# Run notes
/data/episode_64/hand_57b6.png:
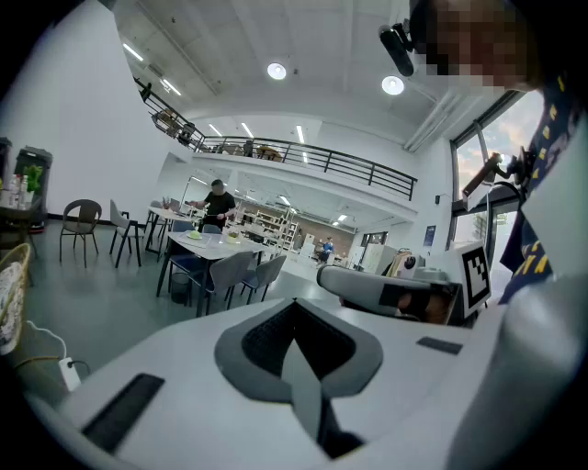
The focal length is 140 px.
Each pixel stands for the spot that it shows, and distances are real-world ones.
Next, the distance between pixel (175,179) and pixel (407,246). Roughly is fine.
9.0 meters
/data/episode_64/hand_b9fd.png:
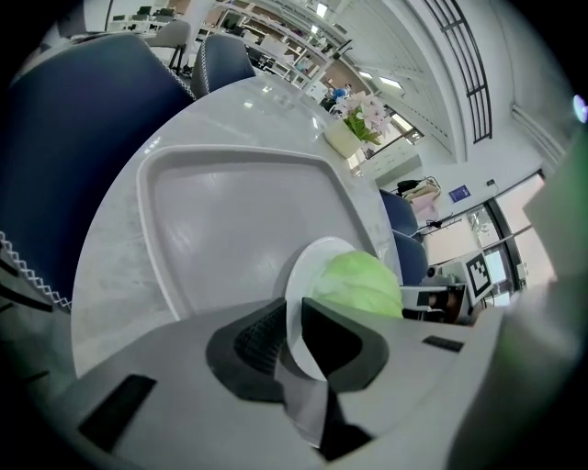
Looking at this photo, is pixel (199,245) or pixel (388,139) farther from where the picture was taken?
pixel (388,139)
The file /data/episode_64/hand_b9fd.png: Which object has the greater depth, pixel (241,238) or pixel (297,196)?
pixel (297,196)
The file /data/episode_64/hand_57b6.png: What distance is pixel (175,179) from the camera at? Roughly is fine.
5.0 meters
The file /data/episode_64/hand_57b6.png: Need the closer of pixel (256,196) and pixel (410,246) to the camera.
pixel (410,246)
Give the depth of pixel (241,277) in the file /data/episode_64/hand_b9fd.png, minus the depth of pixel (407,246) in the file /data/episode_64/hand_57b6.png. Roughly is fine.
-2.9 meters
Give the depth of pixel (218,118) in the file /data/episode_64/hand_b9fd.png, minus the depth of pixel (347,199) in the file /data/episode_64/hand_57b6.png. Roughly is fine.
-3.4 meters
